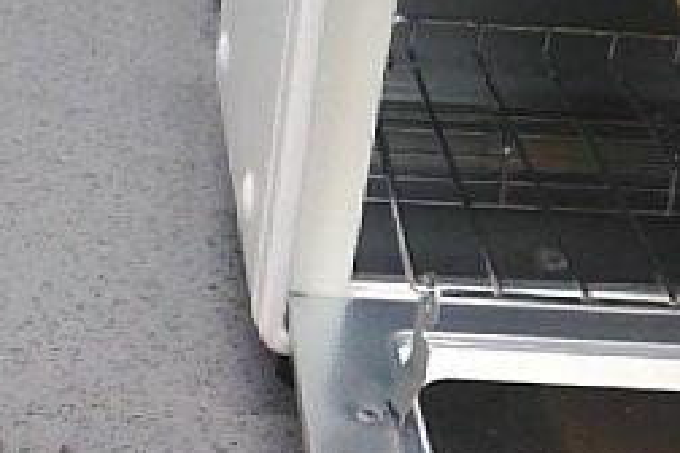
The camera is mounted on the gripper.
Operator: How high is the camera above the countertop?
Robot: approximately 239mm
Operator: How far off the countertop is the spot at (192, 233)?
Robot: approximately 0mm
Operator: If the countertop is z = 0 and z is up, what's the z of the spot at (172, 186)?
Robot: approximately 0mm
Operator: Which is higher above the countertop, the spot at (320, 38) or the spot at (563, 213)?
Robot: the spot at (320, 38)
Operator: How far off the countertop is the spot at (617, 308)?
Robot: approximately 42mm
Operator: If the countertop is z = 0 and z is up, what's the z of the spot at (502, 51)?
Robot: approximately 46mm
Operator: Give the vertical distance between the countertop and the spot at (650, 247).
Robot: approximately 29mm
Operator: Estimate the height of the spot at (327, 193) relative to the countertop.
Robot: approximately 73mm
